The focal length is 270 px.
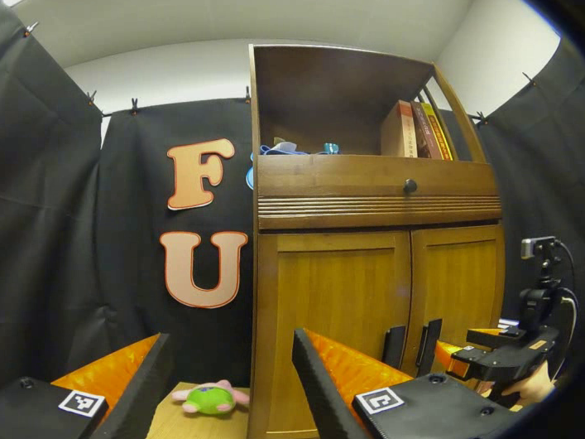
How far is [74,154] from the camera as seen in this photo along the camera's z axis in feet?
2.30

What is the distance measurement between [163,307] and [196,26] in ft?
7.91

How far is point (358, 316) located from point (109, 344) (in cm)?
88.6

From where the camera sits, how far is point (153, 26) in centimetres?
145.9

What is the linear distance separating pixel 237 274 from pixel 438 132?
2.799ft

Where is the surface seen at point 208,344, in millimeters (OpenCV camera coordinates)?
(-291, 548, 875)

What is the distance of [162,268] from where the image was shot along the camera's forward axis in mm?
892

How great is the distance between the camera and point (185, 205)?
94.2cm

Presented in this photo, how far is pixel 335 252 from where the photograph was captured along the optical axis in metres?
0.45

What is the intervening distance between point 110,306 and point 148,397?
94.8 cm

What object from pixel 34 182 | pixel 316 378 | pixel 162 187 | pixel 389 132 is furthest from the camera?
pixel 162 187

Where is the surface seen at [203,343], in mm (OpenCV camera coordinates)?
(-314, 546, 872)

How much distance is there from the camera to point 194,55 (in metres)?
1.62

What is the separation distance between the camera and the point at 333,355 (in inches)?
4.77

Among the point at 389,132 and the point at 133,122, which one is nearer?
the point at 389,132

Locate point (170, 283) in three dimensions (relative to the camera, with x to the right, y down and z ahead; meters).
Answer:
(-0.446, 0.280, 0.885)

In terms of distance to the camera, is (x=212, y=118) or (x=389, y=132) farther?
(x=212, y=118)

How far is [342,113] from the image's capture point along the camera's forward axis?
973 mm

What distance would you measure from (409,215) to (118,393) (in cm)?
51.3

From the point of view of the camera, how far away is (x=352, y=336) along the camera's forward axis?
1.408 ft

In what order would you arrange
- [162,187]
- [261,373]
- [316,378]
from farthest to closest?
1. [162,187]
2. [261,373]
3. [316,378]

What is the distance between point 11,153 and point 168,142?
26.56 inches

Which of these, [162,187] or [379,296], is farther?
[162,187]
